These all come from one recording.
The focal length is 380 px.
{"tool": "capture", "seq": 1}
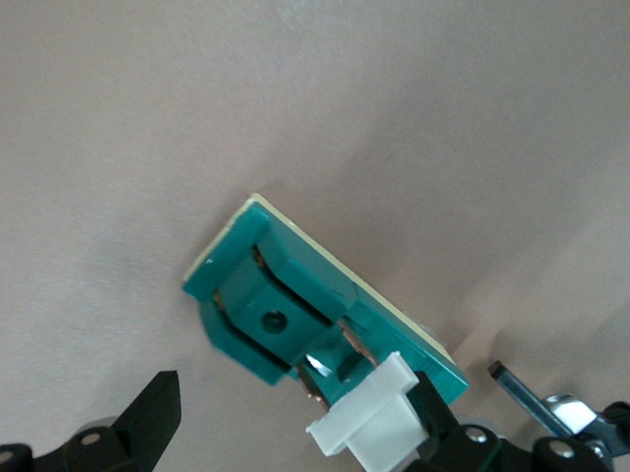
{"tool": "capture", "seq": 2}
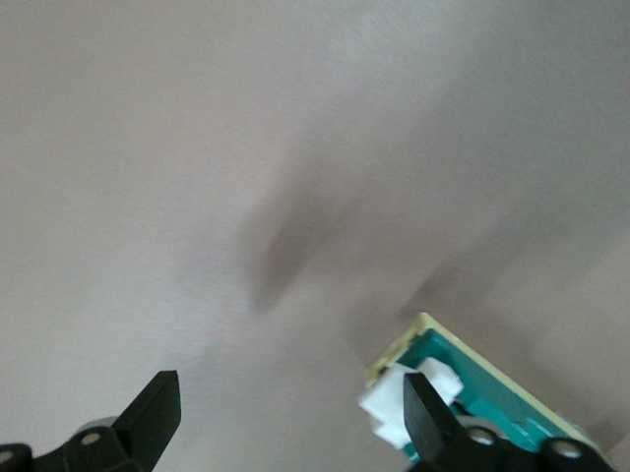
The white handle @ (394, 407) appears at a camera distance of 15.6 centimeters.
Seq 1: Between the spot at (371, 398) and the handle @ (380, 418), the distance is 0.7 centimeters.
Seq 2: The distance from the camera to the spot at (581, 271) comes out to 17.4 centimeters.
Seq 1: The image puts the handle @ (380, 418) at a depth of 12.6 centimeters.
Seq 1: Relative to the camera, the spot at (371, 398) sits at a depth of 12.8 centimeters.
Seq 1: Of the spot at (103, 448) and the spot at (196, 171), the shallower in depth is the spot at (103, 448).
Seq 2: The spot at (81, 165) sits 18.3 centimeters from the camera.
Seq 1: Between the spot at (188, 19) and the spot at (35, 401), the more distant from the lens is the spot at (35, 401).
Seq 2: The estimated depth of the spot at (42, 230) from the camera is 19.4 centimeters.
